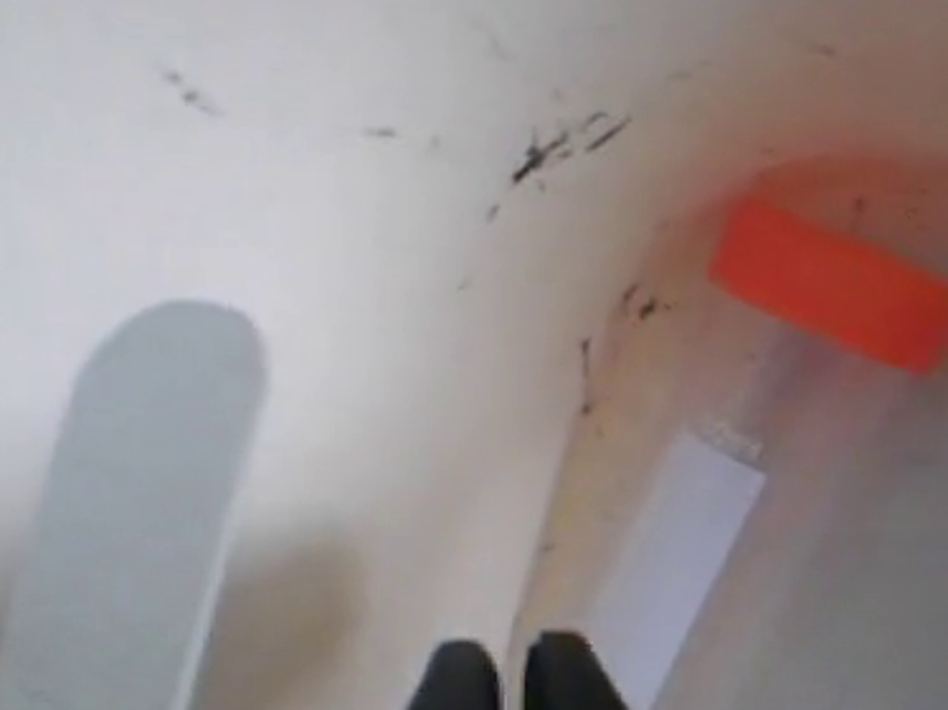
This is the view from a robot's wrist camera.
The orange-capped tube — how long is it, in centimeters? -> 3.7cm
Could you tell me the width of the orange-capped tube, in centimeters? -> 1.6cm
